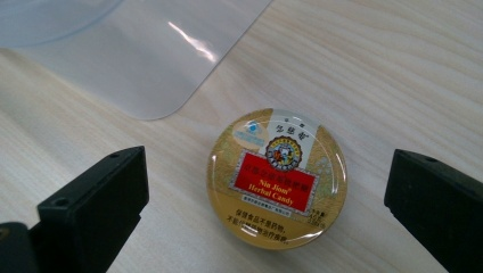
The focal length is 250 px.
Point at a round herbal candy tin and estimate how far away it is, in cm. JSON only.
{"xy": [277, 181], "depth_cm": 12.2}
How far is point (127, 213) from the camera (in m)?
0.073
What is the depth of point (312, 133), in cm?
12.7
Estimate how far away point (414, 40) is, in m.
0.163
